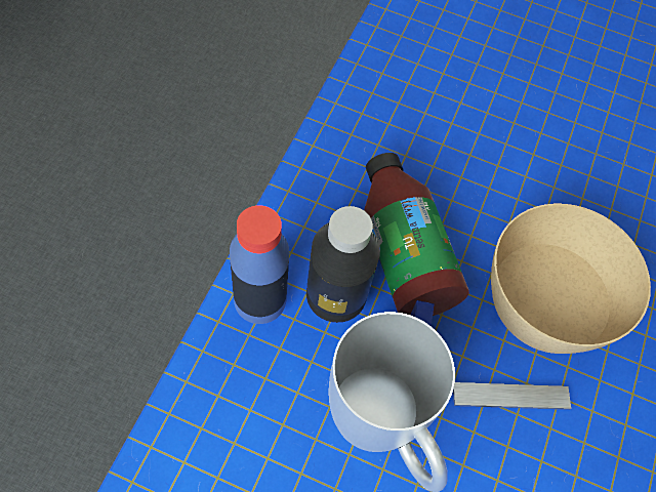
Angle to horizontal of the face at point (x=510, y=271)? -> ~0°
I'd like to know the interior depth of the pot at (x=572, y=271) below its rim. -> ~4.8 cm
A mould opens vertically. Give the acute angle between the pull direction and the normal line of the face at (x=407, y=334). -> ~89°
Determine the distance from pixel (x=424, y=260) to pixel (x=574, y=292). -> ~14.9 cm
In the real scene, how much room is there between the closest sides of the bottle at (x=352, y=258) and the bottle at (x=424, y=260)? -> ~1.2 cm
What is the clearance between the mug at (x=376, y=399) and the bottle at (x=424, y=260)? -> ~3.4 cm
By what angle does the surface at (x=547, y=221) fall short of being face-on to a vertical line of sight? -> ~77°
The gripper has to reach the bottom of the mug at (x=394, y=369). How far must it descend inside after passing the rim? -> ~9.5 cm
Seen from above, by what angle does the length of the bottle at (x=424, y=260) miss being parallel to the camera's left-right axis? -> ~74°
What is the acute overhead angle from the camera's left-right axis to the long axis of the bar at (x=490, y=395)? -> ~1°
